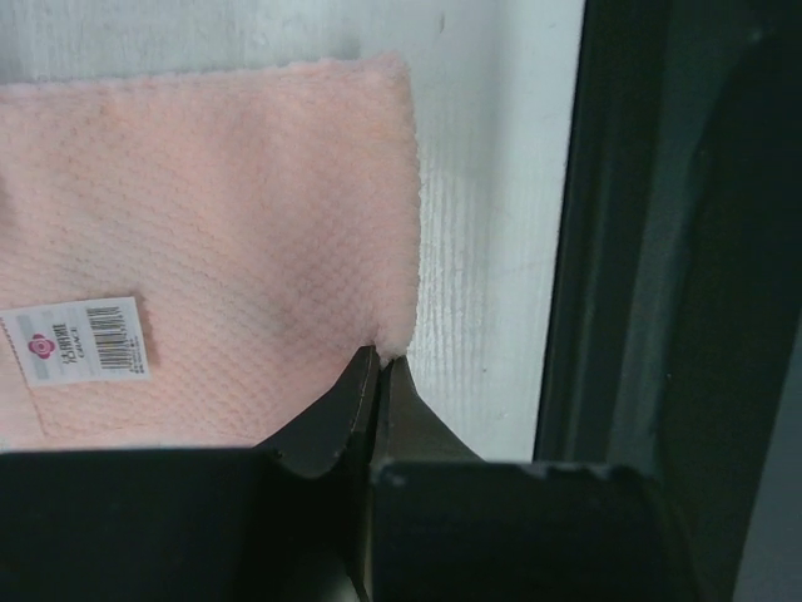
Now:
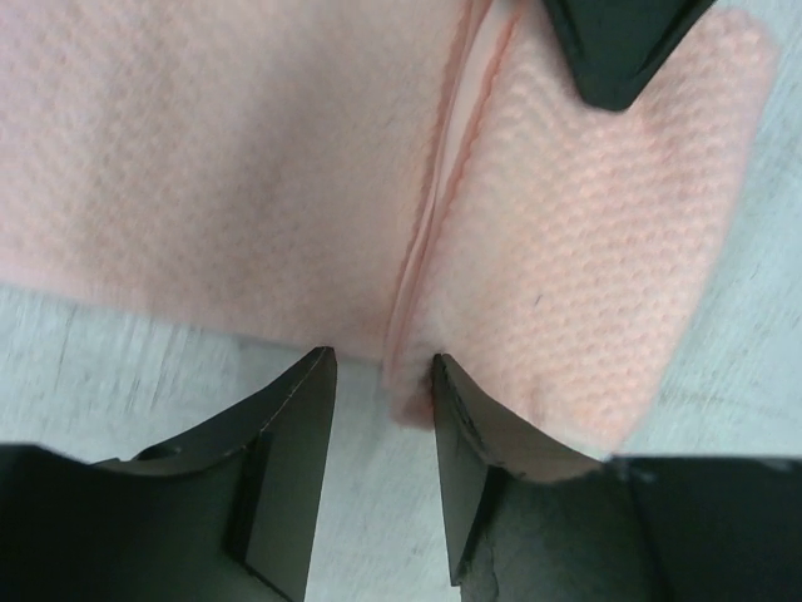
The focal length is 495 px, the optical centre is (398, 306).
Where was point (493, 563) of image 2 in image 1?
on the gripper
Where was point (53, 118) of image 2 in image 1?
out of view
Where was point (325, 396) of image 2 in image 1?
on the gripper
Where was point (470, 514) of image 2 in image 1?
on the gripper
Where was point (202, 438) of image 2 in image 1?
on the gripper
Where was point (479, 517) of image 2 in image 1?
on the gripper
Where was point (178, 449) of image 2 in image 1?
on the gripper
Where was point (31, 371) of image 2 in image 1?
out of view
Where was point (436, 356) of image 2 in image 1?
on the gripper
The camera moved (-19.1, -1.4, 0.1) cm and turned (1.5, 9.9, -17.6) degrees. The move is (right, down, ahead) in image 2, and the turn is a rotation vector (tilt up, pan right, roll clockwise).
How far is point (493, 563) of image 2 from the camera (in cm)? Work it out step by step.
In image 1: it moves with the camera, so can't triangulate
Depth ≈ 6.4 cm
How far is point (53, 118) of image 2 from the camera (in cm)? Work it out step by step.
In image 1: out of view, so can't triangulate
Depth ≈ 12.0 cm
